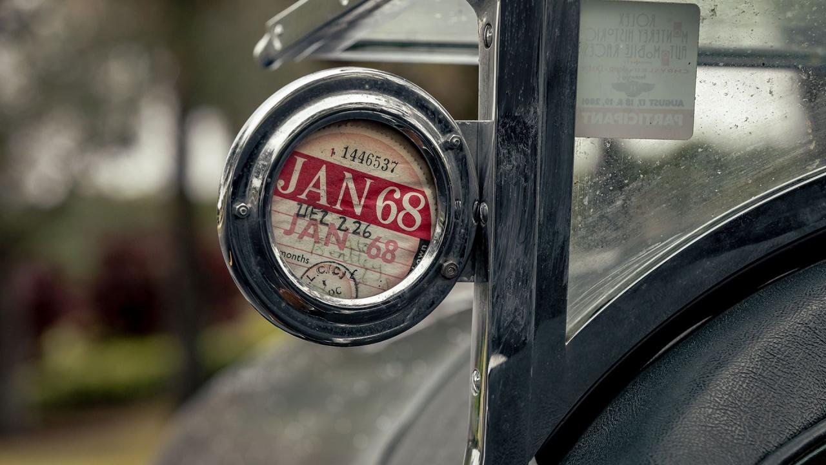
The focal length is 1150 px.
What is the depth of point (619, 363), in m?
0.468
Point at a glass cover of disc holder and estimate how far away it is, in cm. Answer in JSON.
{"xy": [353, 210], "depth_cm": 43.5}
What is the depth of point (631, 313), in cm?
45.8
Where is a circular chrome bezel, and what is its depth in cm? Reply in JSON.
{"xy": [273, 155], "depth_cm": 42.2}
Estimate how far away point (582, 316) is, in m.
0.457
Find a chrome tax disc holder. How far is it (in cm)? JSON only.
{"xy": [347, 206], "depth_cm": 43.5}
